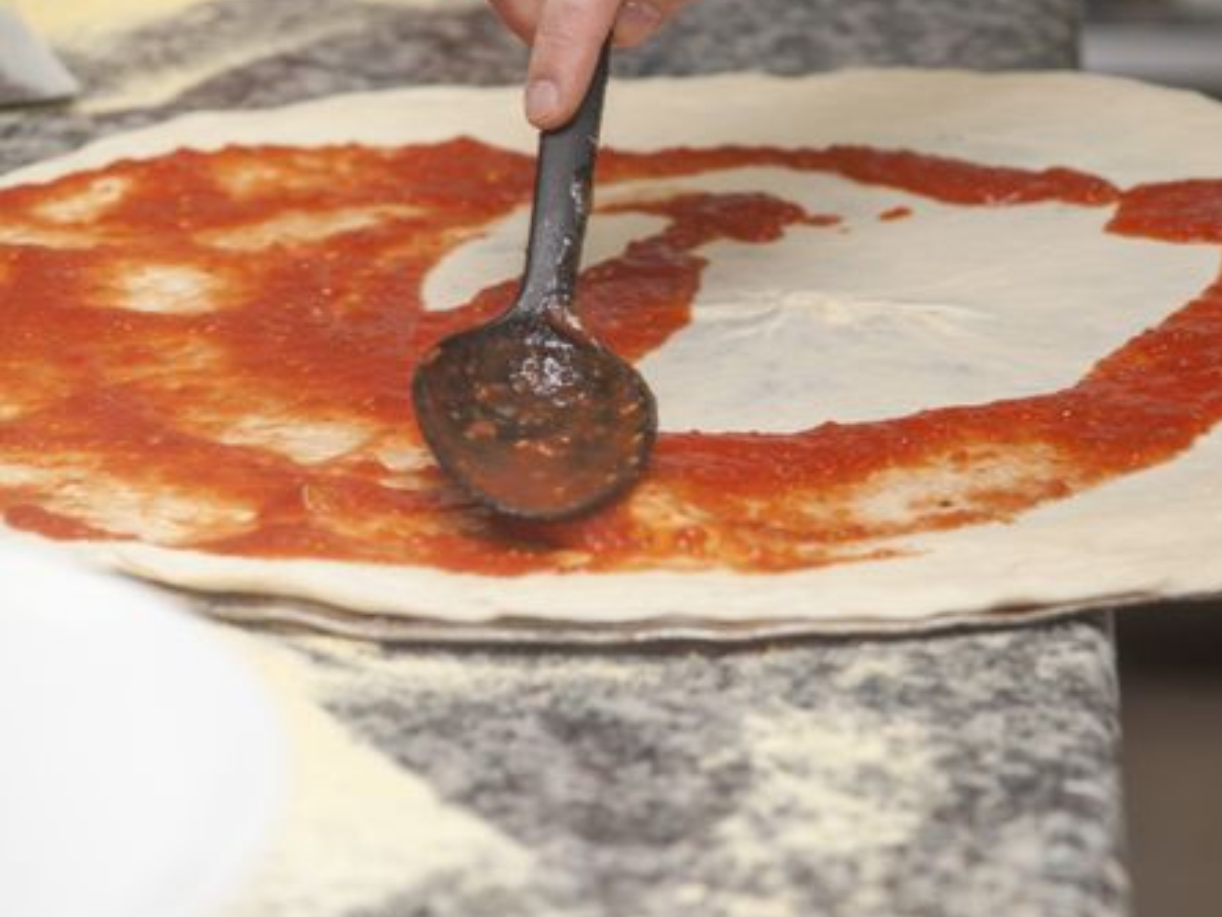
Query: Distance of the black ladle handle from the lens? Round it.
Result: 108 centimetres
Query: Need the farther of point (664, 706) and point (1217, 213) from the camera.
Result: Point (1217, 213)
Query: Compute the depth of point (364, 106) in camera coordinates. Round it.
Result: 138 centimetres
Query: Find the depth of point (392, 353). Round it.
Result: 112 centimetres
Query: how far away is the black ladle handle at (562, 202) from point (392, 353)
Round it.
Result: 7 centimetres
